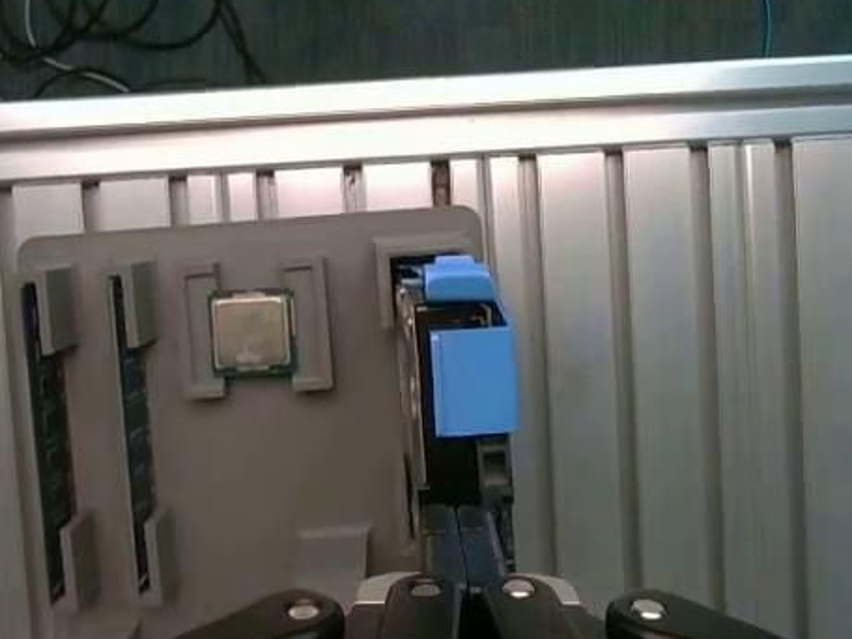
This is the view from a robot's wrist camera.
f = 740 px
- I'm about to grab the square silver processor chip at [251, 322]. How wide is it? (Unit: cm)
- Around 3.4cm
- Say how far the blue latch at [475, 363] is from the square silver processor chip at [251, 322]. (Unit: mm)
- Around 161mm
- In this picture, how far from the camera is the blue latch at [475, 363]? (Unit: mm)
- Around 181mm
